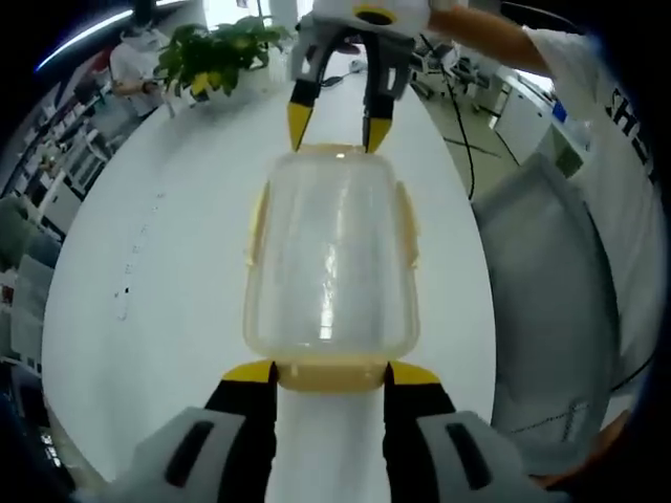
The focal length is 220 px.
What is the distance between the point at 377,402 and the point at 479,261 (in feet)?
0.805

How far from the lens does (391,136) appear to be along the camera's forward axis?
0.403 m

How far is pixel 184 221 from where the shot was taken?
1.036ft

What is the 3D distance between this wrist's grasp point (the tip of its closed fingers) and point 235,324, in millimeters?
171

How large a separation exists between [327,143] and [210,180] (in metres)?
0.238

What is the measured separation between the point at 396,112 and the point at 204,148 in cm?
48.2

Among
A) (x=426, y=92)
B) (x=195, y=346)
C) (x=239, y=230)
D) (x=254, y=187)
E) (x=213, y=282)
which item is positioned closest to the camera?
(x=195, y=346)

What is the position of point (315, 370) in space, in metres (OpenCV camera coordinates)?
(-0.009, 0.060, 0.109)

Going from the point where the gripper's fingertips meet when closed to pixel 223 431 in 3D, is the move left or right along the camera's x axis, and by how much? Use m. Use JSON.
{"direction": "left", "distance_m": 0.030}

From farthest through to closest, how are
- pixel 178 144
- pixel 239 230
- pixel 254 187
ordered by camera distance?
pixel 178 144, pixel 254 187, pixel 239 230

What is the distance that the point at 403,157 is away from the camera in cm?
37.2

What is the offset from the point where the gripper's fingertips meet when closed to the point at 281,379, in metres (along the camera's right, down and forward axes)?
(-0.025, 0.017, -0.015)

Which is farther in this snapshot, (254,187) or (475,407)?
(254,187)

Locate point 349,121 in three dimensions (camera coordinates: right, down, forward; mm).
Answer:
(42, -316, 429)

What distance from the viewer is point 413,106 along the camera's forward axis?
1.593 ft

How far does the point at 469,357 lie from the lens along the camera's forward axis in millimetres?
223

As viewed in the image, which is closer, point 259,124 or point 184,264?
point 184,264

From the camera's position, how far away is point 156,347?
227 mm

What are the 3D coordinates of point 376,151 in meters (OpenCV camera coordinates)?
(0.087, -0.207, 0.378)

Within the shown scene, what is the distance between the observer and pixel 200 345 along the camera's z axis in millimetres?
233

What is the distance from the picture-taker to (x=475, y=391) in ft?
0.664

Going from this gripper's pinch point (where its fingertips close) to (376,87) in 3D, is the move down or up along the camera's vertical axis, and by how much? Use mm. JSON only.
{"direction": "up", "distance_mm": 195}

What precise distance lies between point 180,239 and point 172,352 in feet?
0.588

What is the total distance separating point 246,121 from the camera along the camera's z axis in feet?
1.473

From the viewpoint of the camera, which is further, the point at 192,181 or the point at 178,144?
the point at 178,144

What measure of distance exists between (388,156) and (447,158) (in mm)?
136

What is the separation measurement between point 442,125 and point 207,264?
8.403 ft
